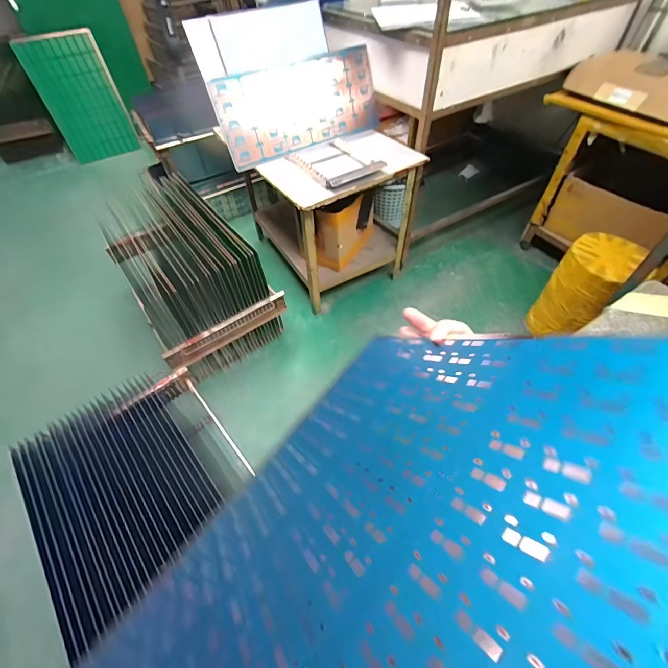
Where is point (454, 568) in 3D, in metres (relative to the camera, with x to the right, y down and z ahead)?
(0.055, 0.107, 0.157)

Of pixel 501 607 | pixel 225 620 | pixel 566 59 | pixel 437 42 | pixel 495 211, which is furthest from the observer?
pixel 495 211

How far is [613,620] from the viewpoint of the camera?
112mm

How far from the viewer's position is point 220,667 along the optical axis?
0.202 meters

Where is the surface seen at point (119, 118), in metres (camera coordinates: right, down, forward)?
(-1.288, -1.297, 2.071)

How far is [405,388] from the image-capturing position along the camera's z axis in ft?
0.962

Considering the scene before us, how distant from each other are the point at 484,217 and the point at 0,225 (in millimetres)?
2320

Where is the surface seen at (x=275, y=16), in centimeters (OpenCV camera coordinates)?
(-17.7, -95.2, 103.1)

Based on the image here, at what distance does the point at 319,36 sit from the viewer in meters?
1.098

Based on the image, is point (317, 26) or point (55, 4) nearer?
point (317, 26)

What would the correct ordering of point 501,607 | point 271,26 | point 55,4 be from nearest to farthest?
point 501,607 → point 271,26 → point 55,4

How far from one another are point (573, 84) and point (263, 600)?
158.9 centimetres

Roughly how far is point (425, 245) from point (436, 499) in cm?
151.8

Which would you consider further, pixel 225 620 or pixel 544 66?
pixel 544 66

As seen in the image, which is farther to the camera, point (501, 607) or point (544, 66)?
point (544, 66)

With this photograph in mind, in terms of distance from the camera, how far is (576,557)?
13.0 centimetres

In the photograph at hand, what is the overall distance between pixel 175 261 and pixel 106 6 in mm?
2010

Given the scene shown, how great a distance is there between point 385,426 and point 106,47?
279.2 centimetres

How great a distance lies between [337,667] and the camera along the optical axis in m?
0.159

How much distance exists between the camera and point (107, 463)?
27.40 inches

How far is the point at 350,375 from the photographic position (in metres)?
0.386

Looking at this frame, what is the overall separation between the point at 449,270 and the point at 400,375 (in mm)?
1213

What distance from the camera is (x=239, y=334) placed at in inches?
43.61
